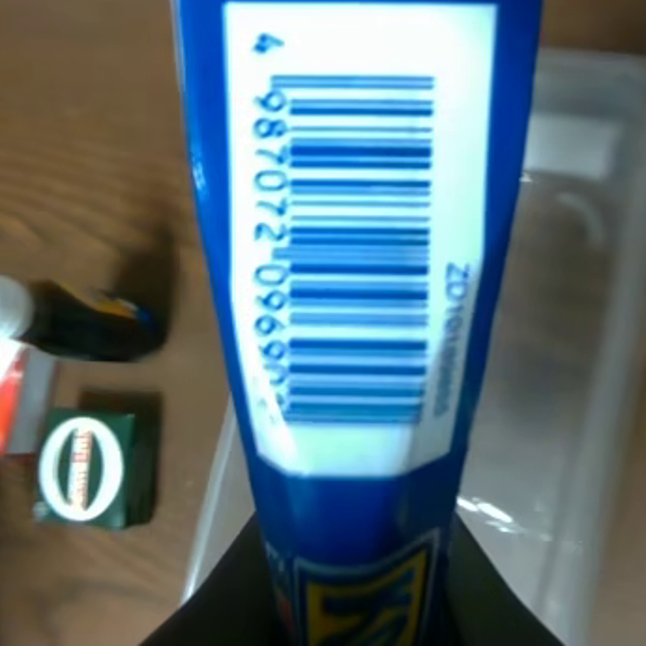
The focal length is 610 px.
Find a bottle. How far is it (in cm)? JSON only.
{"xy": [87, 326], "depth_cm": 30.3}
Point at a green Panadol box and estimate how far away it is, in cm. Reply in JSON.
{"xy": [94, 478], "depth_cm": 33.0}
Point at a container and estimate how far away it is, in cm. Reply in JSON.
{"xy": [611, 100], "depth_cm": 29.2}
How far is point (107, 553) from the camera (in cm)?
35.4
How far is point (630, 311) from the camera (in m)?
0.28
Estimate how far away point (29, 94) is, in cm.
42.1
